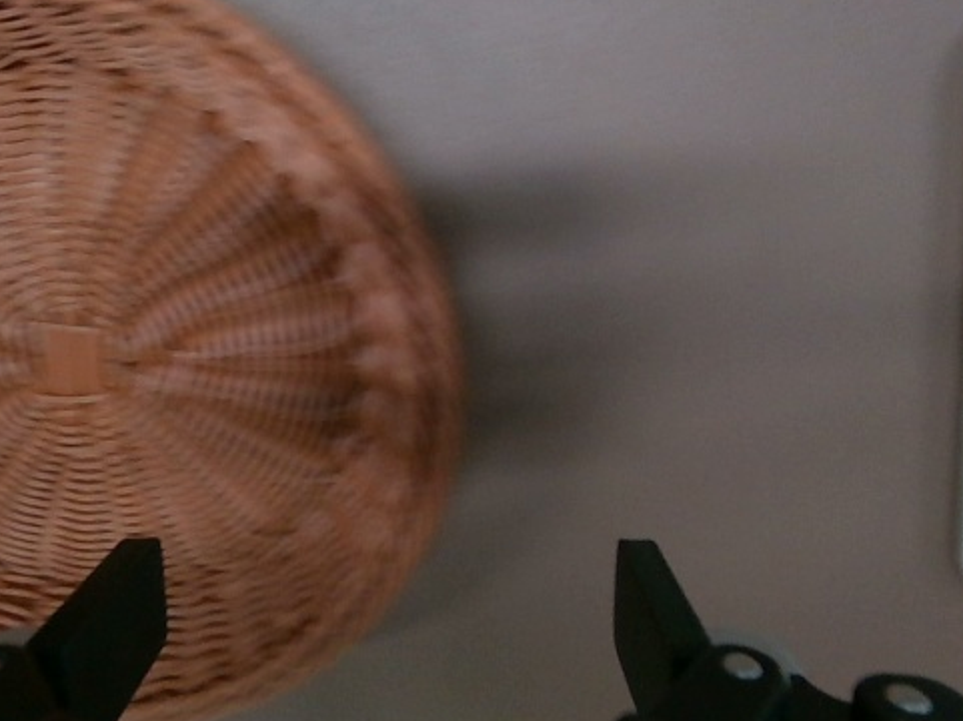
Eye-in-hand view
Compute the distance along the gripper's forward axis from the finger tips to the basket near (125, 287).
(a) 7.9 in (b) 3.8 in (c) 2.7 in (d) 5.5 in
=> d
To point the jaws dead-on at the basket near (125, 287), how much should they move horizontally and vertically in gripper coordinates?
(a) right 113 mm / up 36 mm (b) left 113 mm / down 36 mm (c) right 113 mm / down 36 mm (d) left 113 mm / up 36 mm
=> d
